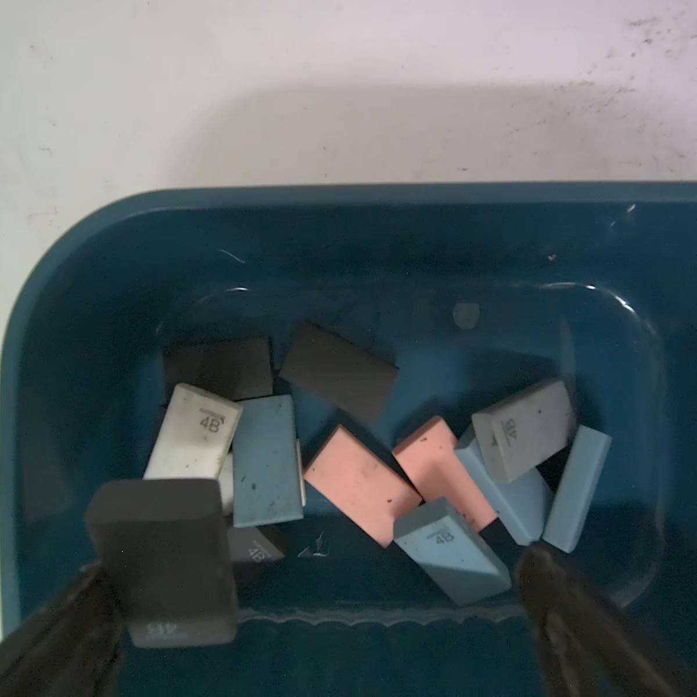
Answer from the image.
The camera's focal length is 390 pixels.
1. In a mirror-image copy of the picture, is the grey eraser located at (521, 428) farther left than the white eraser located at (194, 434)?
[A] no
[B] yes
B
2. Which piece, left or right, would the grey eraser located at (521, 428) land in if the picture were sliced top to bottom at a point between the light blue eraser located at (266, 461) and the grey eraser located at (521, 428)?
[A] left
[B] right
B
